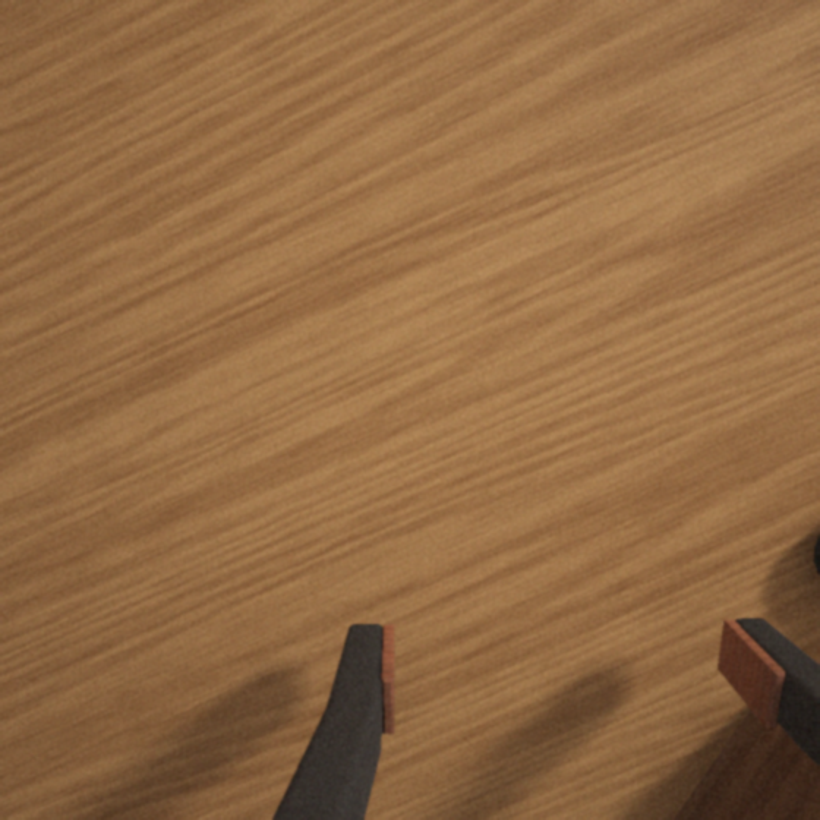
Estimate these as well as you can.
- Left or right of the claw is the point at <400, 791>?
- left
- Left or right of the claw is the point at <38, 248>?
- left
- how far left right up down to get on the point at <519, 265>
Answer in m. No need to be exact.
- 0.01 metres left, then 0.07 metres up
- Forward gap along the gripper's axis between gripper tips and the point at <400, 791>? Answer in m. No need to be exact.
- roughly 0.01 metres
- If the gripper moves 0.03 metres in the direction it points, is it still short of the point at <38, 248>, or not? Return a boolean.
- false
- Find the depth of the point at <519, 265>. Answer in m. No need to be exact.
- roughly 0.11 metres
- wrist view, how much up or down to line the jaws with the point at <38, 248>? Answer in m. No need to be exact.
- 0.08 metres up
